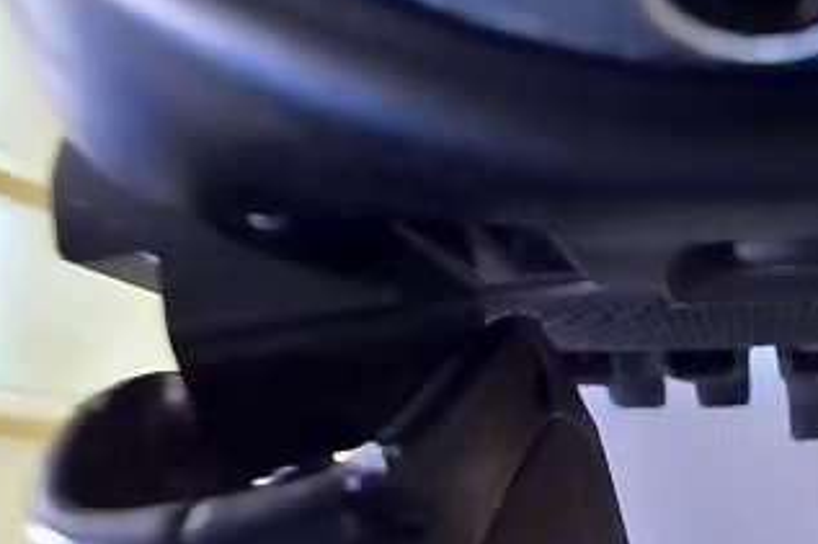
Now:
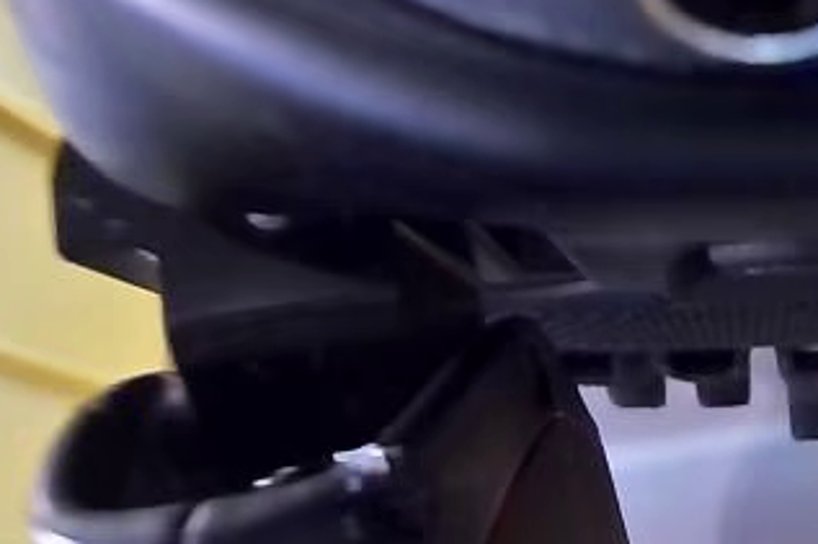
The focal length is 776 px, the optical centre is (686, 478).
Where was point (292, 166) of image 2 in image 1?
on the gripper
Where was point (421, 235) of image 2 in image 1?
on the gripper
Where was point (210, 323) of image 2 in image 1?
on the gripper
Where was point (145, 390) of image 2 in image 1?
on the gripper
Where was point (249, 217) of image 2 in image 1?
on the gripper
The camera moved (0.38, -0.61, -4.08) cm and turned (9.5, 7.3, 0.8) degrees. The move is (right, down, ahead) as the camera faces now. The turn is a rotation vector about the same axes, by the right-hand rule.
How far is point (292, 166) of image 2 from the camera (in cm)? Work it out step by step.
In image 1: it moves with the camera, so can't triangulate
Estimated depth ≈ 5.5 cm
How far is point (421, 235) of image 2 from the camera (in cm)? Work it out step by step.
In image 1: it moves with the camera, so can't triangulate
Estimated depth ≈ 6.3 cm
